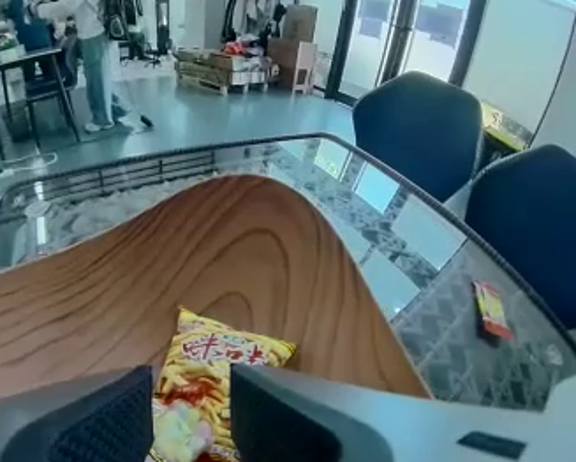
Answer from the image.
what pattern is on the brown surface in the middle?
curved wood grain
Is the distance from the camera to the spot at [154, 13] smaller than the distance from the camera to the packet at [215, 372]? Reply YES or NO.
NO
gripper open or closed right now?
open
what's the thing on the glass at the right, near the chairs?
small red and yellow packet
